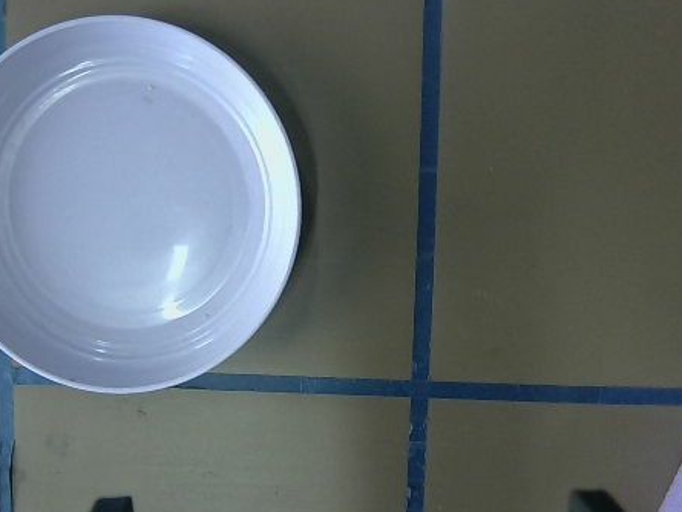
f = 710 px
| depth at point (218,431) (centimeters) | 40.7 |
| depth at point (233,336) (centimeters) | 38.2 |
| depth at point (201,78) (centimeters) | 37.8 |
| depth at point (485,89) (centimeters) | 38.7 |
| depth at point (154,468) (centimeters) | 41.0 |
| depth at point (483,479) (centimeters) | 40.8 |
